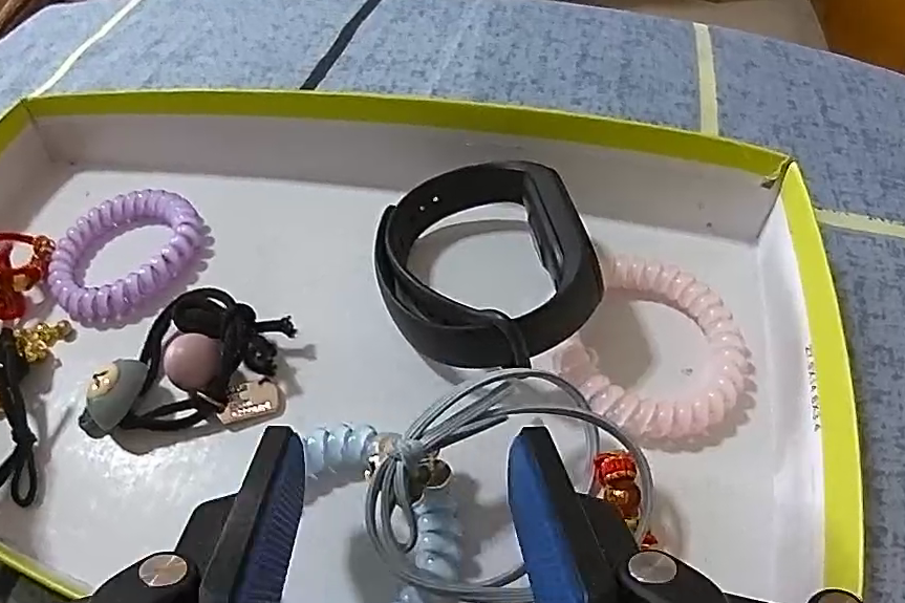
Of the shallow white tray and the black wristband at (455, 335), which sits deeper in the scene?
Answer: the shallow white tray
For a two-finger grasp, how wide is the black wristband at (455, 335) (cm)?
Answer: 5.0 cm
